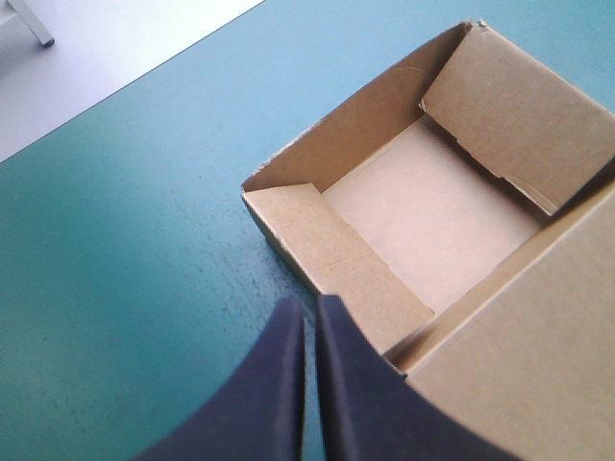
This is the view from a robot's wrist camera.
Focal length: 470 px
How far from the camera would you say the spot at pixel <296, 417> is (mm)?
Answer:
about 80 millimeters
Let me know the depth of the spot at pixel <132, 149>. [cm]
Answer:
about 57.6 centimeters
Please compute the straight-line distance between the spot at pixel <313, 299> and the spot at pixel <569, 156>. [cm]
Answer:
about 26.1 centimeters
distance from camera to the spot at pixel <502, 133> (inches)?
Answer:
about 17.5 inches
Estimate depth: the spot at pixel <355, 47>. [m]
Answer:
about 0.602 meters
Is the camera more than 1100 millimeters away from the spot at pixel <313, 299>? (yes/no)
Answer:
no
